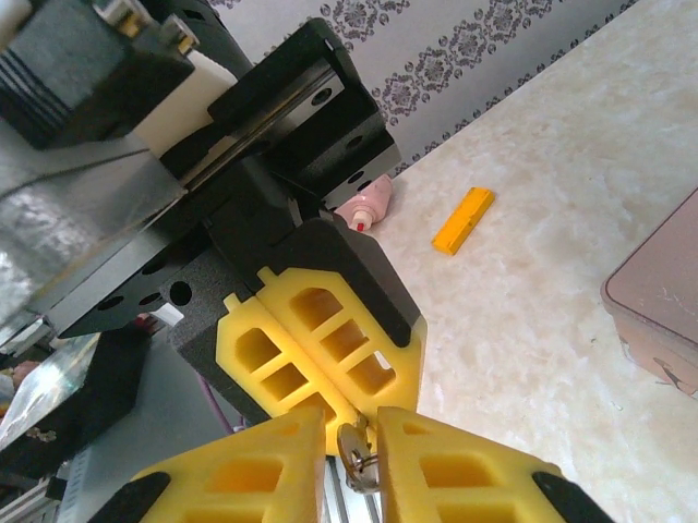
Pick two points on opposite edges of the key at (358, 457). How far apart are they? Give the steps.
True size ≈ 1.6 cm
Opposite edges: (350, 425), (368, 493)
Size in pixels = √((368 − 350)² + (493 − 425)²) = 70 px
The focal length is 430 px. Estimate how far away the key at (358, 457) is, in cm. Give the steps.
Distance from the camera = focal length × true size / size in pixels = 430 × 1.6 / 70 = 9.8 cm
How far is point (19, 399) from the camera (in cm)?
71.2
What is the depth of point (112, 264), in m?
0.10
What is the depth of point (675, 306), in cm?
25.7
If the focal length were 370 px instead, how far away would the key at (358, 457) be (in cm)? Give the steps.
Distance from the camera = focal length × true size / size in pixels = 370 × 1.6 / 70 = 8.5 cm
